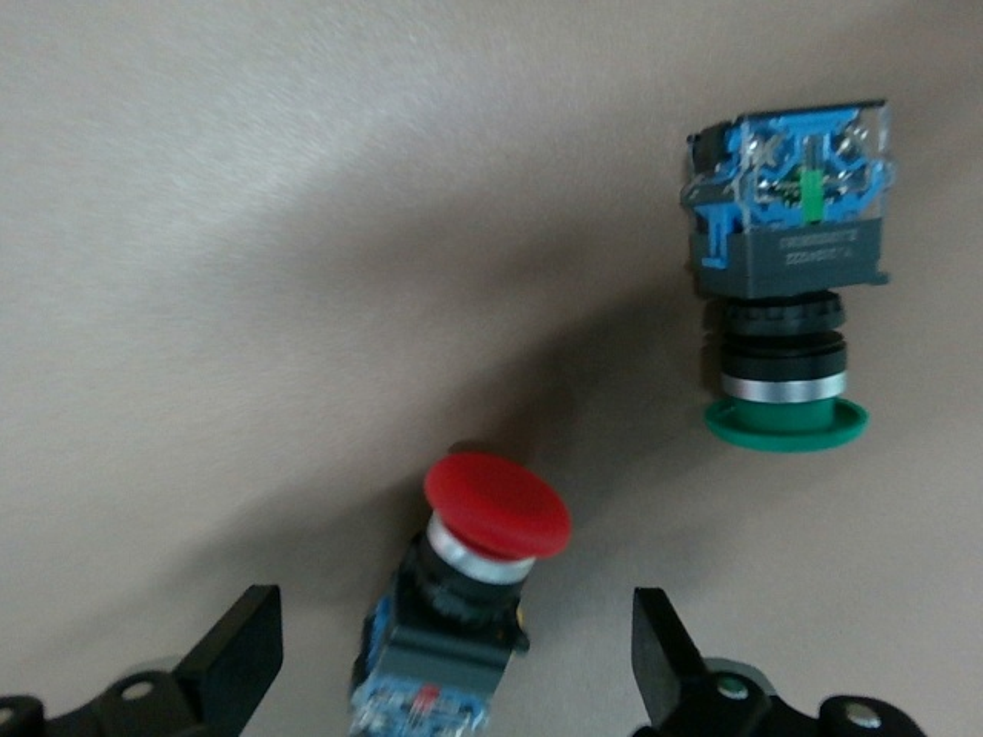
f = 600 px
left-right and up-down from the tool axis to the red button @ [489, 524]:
Right 0.9 cm, up 2.7 cm.
